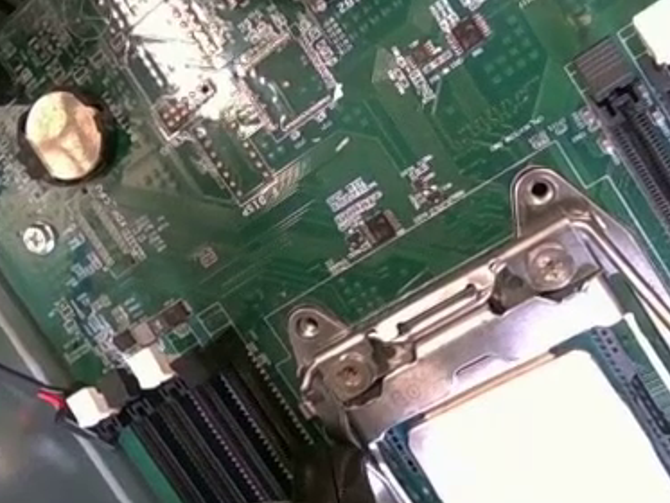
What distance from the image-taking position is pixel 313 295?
0.517 ft

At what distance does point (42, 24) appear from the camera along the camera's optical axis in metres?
0.157

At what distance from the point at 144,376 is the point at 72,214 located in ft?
0.149

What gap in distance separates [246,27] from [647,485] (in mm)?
123

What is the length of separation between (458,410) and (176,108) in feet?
0.291

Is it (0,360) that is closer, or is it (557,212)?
(557,212)

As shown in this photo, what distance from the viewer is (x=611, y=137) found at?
13.5cm

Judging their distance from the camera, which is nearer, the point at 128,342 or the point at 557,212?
the point at 557,212

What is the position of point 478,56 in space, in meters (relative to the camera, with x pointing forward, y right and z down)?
(0.139, 0.027, -0.037)

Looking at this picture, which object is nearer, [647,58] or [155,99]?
[647,58]

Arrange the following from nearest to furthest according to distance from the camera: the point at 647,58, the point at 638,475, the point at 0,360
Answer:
the point at 647,58 < the point at 638,475 < the point at 0,360

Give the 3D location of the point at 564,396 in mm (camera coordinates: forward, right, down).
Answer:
(142, 45, 29)

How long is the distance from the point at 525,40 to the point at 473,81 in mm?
12

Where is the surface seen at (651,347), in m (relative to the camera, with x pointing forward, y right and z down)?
(0.140, 0.060, 0.019)

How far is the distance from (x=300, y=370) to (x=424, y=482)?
0.037 m

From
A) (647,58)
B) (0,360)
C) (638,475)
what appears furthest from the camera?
(0,360)

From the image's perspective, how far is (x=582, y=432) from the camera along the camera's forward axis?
0.143 meters

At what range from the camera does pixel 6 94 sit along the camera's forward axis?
159 mm

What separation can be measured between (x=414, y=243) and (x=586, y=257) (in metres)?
0.033

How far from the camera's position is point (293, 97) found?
14.9cm

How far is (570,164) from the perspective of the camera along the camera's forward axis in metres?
0.140

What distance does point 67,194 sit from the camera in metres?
0.166

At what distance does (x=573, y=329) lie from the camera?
0.456 feet
